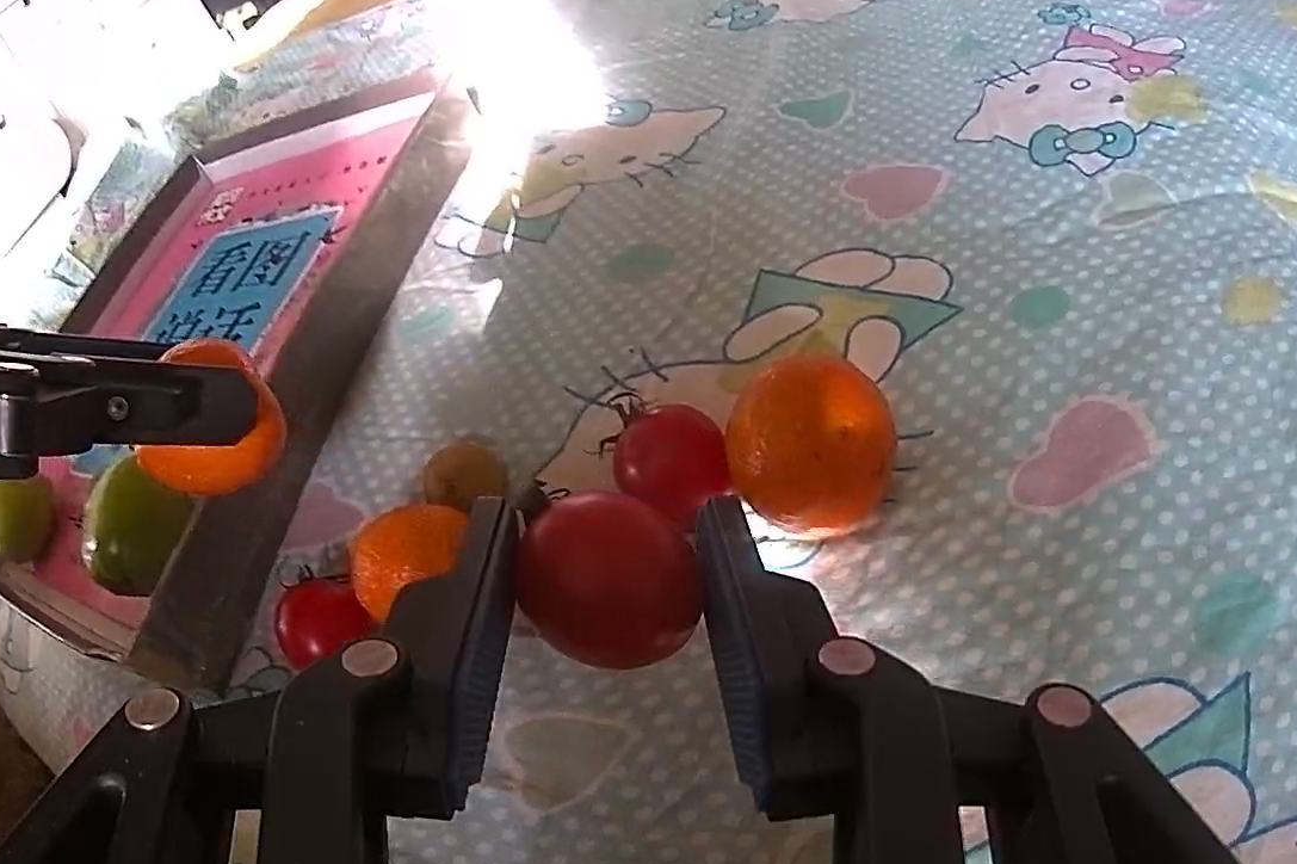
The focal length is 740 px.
1. Is the sign of range_to(the red fruit at (668, 455)) minus range_to(the red tomato at (603, 574)) negative or positive?
A: negative
B: positive
B
2. Suppose the robot picks up the red tomato at (603, 574), then the orange at (808, 433). Which way does its hand move between the picks, right or left?
A: left
B: right
B
3. Adding atmospheric haze in post, where far objects fade toward gray, which of the red tomato at (603, 574) or the red fruit at (668, 455) would fade more toward gray?
A: the red tomato
B: the red fruit
B
